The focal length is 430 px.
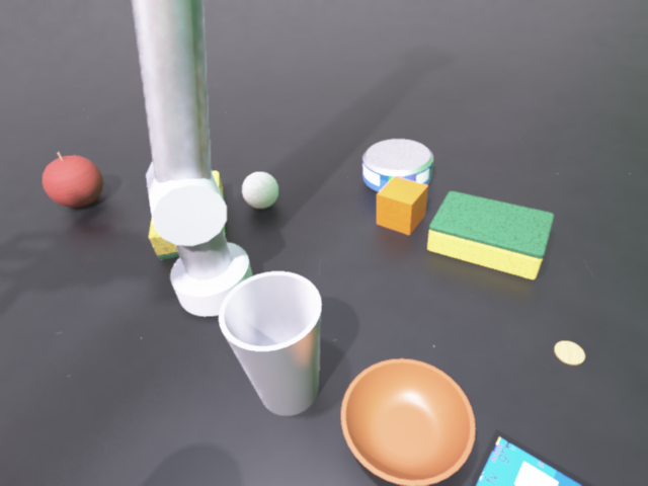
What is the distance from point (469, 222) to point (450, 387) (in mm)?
178

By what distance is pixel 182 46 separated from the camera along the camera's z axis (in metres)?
0.267

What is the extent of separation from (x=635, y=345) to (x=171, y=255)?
0.431 meters

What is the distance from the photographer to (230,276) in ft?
1.261

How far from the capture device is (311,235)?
1.557 ft

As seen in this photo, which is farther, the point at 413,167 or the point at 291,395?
the point at 413,167

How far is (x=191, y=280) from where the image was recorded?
0.384m

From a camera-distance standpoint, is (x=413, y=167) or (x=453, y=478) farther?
(x=413, y=167)

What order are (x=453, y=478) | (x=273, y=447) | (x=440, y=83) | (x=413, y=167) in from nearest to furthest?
1. (x=453, y=478)
2. (x=273, y=447)
3. (x=413, y=167)
4. (x=440, y=83)

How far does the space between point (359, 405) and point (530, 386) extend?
5.09 inches

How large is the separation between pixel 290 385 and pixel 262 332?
2.00 inches

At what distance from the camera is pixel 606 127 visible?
604 mm

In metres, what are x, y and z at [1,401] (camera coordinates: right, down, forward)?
(-0.259, 0.127, 0.346)

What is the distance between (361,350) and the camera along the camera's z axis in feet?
1.169

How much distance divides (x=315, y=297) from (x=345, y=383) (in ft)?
0.316

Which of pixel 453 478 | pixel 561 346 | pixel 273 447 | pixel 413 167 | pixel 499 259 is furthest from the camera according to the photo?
pixel 413 167

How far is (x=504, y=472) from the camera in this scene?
237 mm

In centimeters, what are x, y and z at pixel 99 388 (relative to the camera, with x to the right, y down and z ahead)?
(-18.1, 11.8, 34.9)

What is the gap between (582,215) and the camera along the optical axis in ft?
1.525

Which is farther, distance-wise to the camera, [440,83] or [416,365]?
[440,83]

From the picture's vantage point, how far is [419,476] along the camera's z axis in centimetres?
26.7

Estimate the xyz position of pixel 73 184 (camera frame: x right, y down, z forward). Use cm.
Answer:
(-30.0, -7.0, 51.5)

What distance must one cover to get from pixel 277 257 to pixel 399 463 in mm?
233
